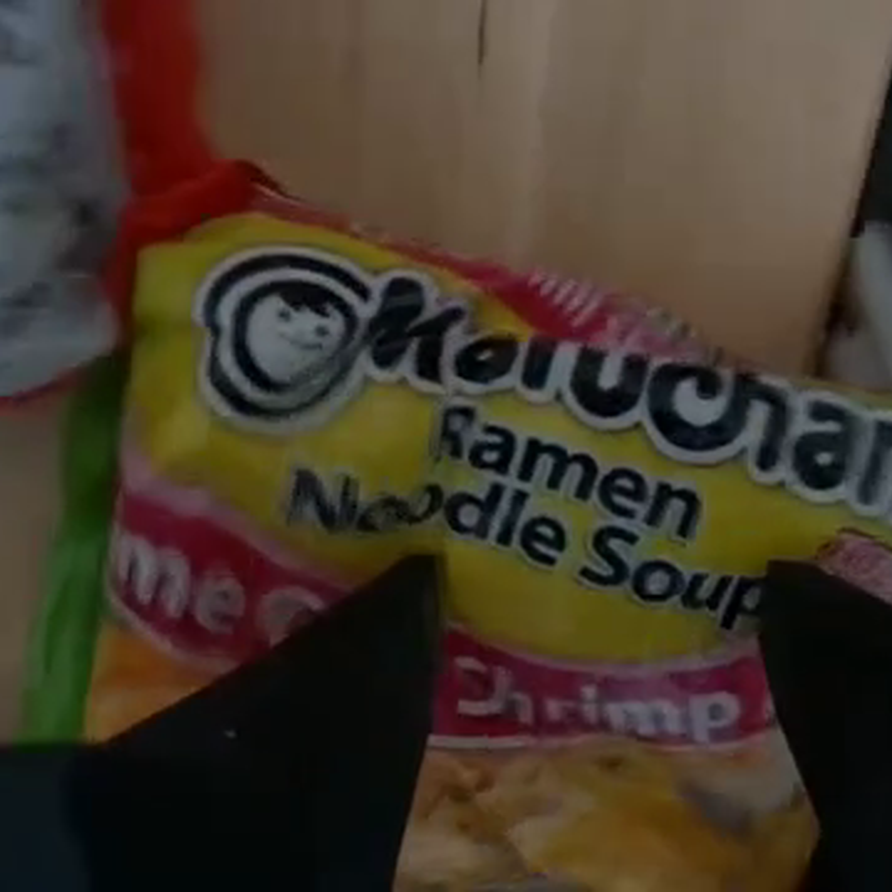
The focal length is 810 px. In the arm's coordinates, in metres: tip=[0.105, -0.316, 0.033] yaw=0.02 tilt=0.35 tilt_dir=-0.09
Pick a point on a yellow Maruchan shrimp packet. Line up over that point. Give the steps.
Yellow Maruchan shrimp packet: pixel (553, 571)
Going straight down, the gripper lands at: (607, 593)
Offset right in the image ~ -0.008 m
Offset up in the image ~ 0.005 m
Image right, in the arm's axes = (cos(yaw), sin(yaw)) = (cos(0.02), sin(0.02)) = (1.000, 0.020)
Image up, in the arm's axes = (-sin(yaw), cos(yaw)) = (-0.020, 1.000)
Move = offset right * image right + offset up * image up = -0.008 * (1.000, 0.020) + 0.005 * (-0.020, 1.000) = (-0.008, 0.005) m
New position = tip + move = (0.105, -0.316) + (-0.008, 0.005) = (0.097, -0.311) m
Distance to move = sqrt((-0.008)**2 + 0.005**2) = 0.009 m
Lined up before moving (within 0.02 m)? 0.009 < 0.02, so yes
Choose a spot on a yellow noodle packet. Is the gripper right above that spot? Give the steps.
Yellow noodle packet: pixel (578, 484)
Going straight down, the gripper lands at: (607, 593)
Offset right in the image ~ -0.006 m
Offset up in the image ~ 0.017 m
Image right, in the arm's axes = (cos(yaw), sin(yaw)) = (cos(0.02), sin(0.02)) = (1.000, 0.020)
Image up, in the arm's axes = (-sin(yaw), cos(yaw)) = (-0.020, 1.000)
Move = offset right * image right + offset up * image up = -0.006 * (1.000, 0.020) + 0.017 * (-0.020, 1.000) = (-0.006, 0.017) m
New position = tip + move = (0.105, -0.316) + (-0.006, 0.017) = (0.099, -0.299) m
Distance to move = sqrt((-0.006)**2 + 0.017**2) = 0.018 m
Lined up (within 0.02 m)? 0.018 < 0.02, so yes
